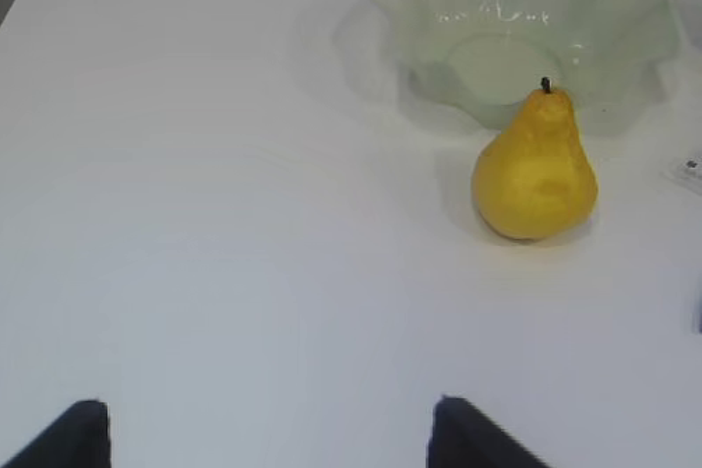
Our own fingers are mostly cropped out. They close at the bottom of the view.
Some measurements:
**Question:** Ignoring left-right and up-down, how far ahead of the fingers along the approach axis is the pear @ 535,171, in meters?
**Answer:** 0.286 meters

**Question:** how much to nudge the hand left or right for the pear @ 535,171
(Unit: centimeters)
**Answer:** right by 15.5 centimeters

